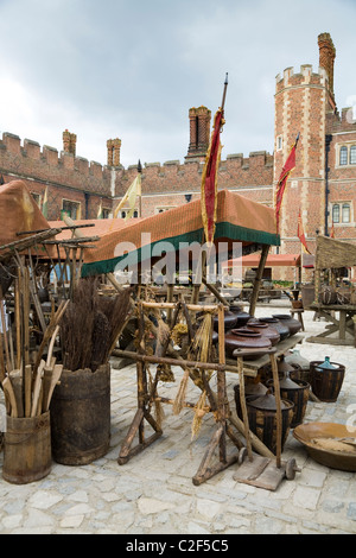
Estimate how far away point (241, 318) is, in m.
4.609
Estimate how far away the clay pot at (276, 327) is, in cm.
474.0
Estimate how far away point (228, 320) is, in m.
4.199
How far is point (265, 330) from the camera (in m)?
4.213
